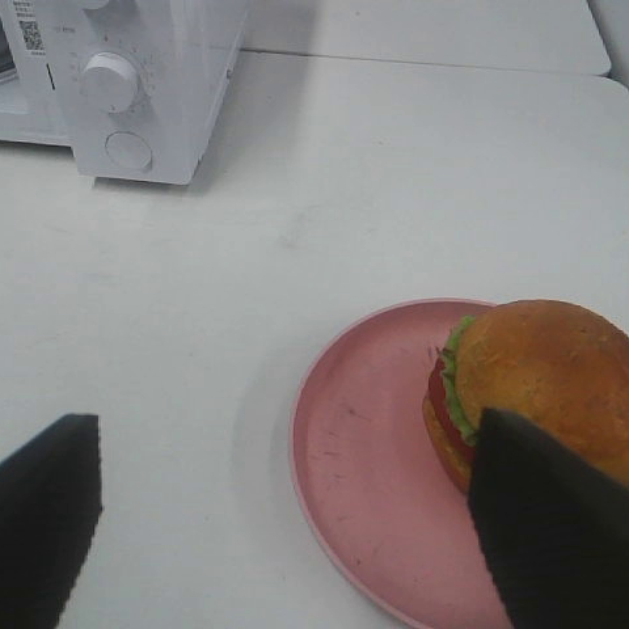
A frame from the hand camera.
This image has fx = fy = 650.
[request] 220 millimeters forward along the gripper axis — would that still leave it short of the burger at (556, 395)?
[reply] no
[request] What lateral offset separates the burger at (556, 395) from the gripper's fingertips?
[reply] 12.7 centimeters to the right, approximately.
